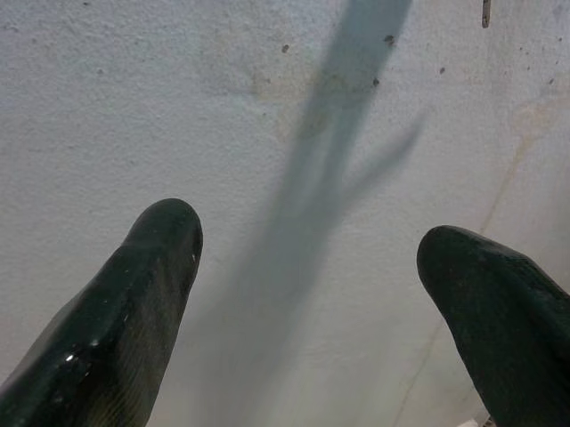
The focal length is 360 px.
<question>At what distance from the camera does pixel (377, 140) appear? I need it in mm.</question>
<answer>256 millimeters</answer>
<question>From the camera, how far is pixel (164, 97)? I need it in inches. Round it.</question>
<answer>7 inches</answer>
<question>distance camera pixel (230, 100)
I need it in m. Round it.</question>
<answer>0.20 meters</answer>
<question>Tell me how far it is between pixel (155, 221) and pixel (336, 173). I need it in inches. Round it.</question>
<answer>7 inches</answer>
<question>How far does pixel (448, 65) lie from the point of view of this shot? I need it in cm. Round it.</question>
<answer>24 centimeters</answer>
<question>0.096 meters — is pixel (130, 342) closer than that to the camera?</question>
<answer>Yep</answer>
